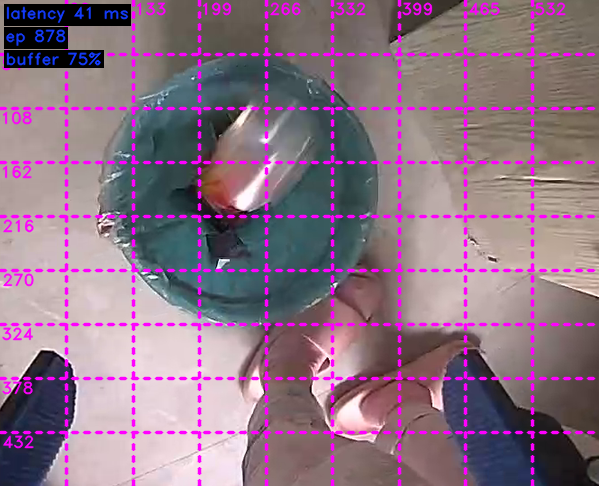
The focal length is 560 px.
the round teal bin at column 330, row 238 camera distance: 21.1 inches
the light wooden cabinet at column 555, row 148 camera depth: 18.2 inches
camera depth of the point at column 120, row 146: 17.5 inches
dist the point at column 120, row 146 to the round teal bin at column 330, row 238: 8.5 inches
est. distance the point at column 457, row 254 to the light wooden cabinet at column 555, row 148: 13.1 inches
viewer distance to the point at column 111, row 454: 28.4 inches
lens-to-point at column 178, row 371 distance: 28.6 inches
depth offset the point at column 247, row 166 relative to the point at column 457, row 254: -9.5 inches
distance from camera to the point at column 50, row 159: 25.5 inches
